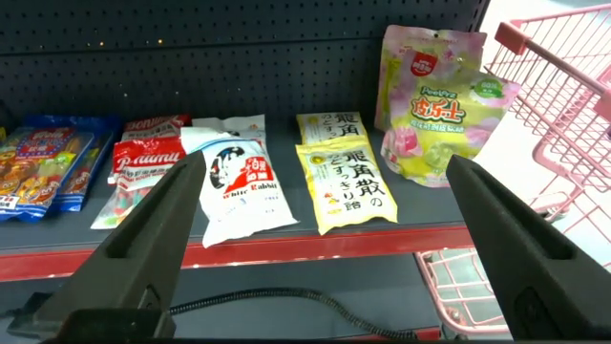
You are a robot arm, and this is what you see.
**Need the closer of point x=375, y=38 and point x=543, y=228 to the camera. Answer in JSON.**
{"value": "point x=543, y=228"}

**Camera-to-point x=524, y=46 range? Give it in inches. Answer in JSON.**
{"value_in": 18.4}

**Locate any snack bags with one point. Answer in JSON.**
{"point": [345, 182]}

